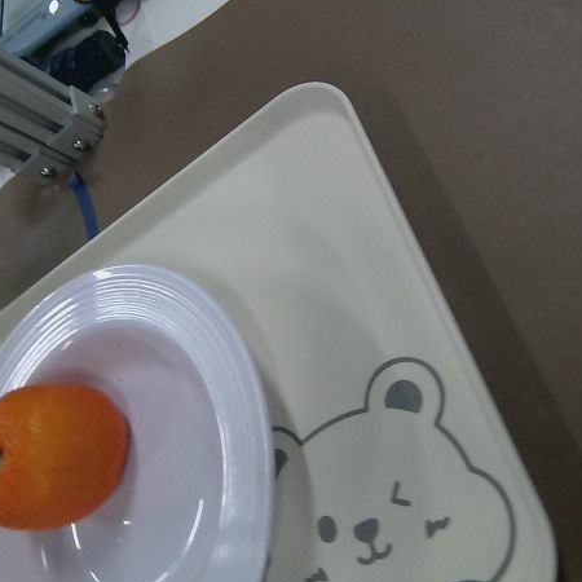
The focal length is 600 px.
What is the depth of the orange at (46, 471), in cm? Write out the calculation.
Actual size ~ 6.9 cm
Opposite edges: (46, 383), (46, 528)
Size in the image = 528 - 383 = 145 px
Distance from the camera = focal length * actual size / size in the image = 600 * 6.9 / 145 = 28.6 cm
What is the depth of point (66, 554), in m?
0.319
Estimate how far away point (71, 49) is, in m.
0.595
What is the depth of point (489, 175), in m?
0.255
